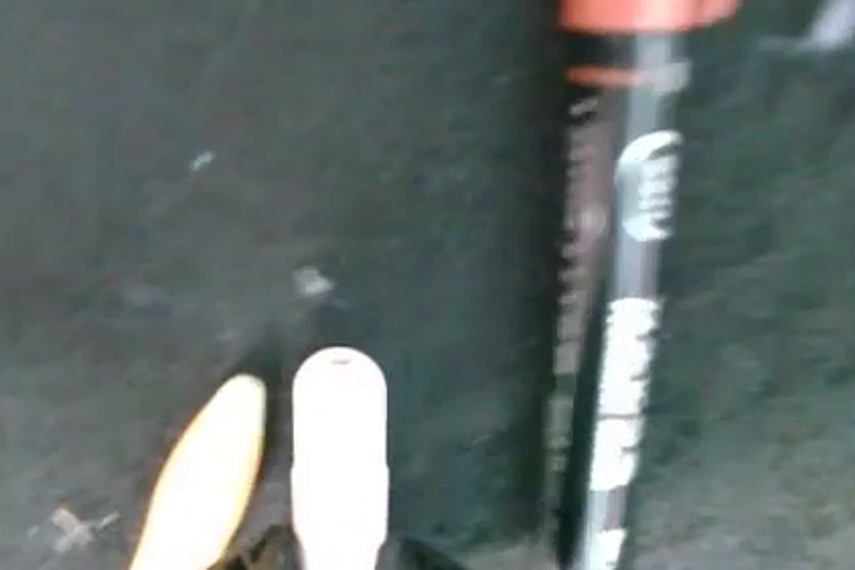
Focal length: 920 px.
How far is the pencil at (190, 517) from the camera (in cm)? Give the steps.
Real size: about 1.3 cm
Edge pixels: (149, 503), (235, 533)
Size in pixels = sqrt((235 - 149)^2 + (533 - 503)^2) = 91 px
Depth = focal length * real size / size in pixels = 920 * 1.3 / 91 = 13.1 cm
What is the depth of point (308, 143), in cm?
11.4
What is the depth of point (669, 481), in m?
0.131
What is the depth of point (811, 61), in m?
0.106
